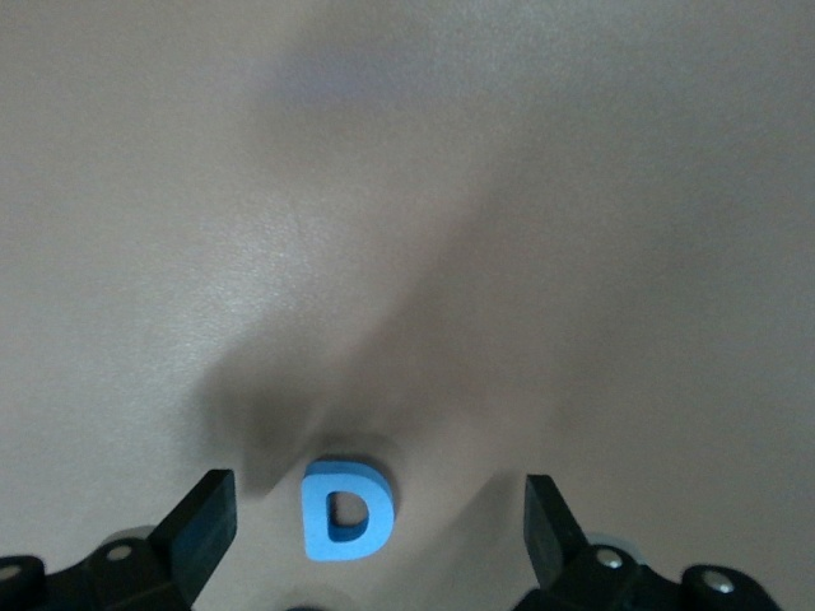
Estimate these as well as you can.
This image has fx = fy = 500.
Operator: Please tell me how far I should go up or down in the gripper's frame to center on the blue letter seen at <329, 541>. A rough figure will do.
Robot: Down: 1 cm.
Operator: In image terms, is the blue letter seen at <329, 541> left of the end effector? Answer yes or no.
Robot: Yes.
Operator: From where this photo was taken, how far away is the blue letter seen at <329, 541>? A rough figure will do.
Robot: 16 cm.
